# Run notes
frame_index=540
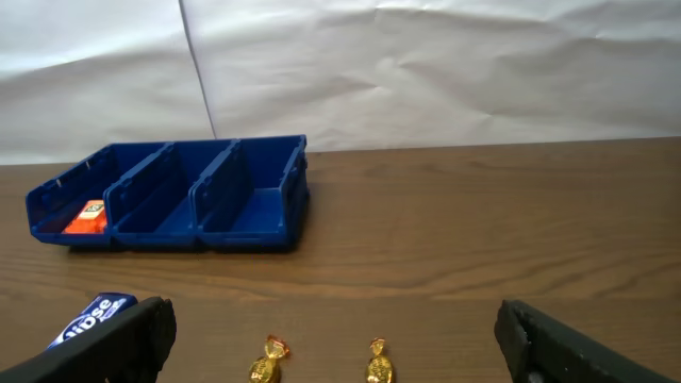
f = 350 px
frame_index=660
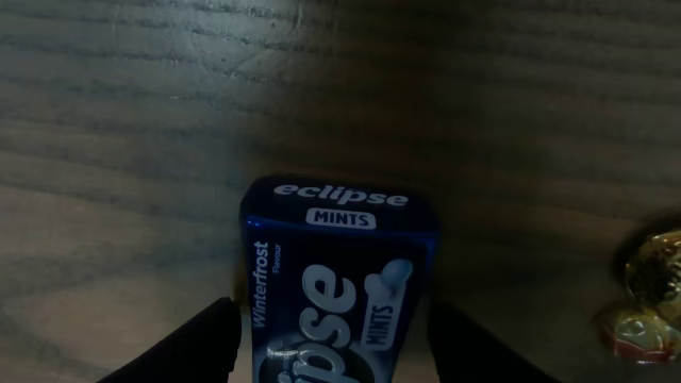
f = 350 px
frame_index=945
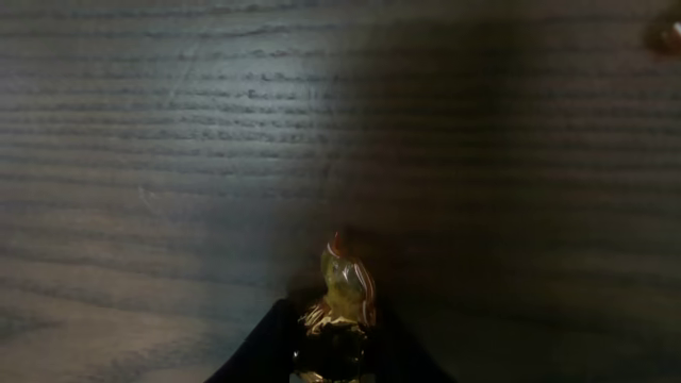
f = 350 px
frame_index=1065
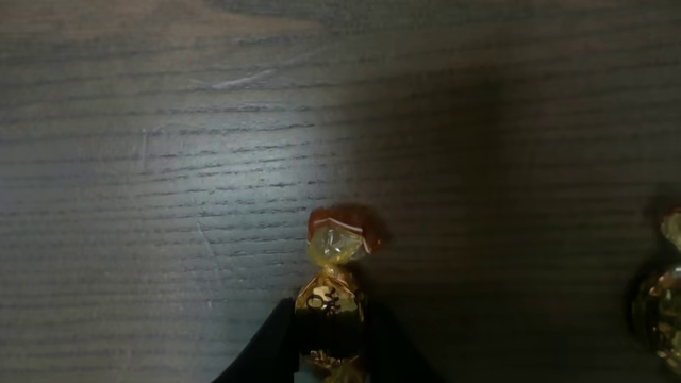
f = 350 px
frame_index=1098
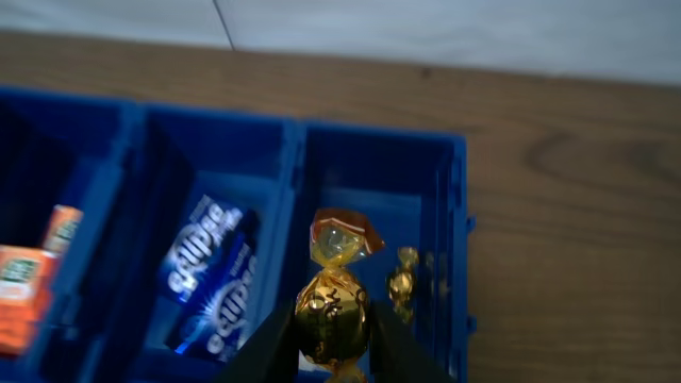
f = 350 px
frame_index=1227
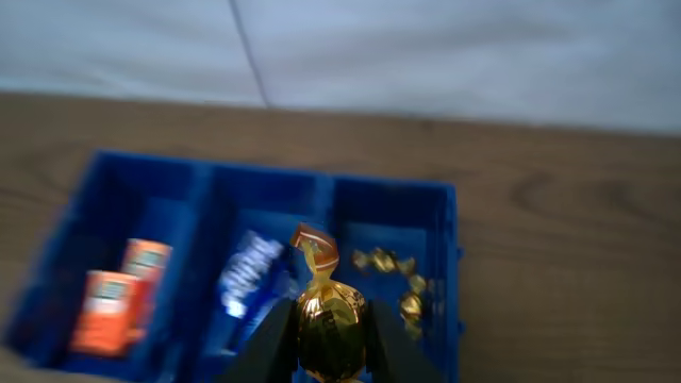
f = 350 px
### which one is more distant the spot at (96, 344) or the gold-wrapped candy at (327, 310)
the spot at (96, 344)

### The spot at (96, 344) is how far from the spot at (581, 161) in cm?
~47.3 cm

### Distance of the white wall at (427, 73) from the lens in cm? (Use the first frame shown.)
~54.1 cm

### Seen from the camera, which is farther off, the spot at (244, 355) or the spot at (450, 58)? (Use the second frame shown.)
the spot at (244, 355)

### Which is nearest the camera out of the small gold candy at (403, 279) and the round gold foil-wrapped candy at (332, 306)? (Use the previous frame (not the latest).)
the round gold foil-wrapped candy

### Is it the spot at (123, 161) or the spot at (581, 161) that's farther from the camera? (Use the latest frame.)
the spot at (581, 161)

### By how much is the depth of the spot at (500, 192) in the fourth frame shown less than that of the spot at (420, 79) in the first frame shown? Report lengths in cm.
45.3 cm

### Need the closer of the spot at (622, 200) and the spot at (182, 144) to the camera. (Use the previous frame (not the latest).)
the spot at (182, 144)

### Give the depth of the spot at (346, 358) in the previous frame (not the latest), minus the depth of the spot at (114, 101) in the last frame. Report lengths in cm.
-33.3 cm

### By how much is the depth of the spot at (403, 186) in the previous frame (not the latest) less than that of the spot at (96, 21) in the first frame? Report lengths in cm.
28.3 cm

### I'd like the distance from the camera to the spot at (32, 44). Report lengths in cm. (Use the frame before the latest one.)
~33.6 cm

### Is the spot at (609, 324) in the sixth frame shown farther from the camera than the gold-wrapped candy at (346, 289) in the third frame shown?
yep

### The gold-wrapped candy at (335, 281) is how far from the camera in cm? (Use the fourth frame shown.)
~8.7 cm

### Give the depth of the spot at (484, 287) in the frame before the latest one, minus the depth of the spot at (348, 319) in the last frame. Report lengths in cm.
16.4 cm

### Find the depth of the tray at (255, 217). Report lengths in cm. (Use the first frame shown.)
~45.0 cm

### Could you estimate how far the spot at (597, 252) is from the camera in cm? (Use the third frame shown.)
~8.8 cm

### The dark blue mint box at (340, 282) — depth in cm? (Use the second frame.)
~6.8 cm

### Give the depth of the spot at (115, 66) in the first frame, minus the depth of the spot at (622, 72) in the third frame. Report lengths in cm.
49.2 cm

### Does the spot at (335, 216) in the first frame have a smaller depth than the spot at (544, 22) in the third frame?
nope

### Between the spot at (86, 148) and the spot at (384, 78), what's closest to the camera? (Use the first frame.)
the spot at (384, 78)

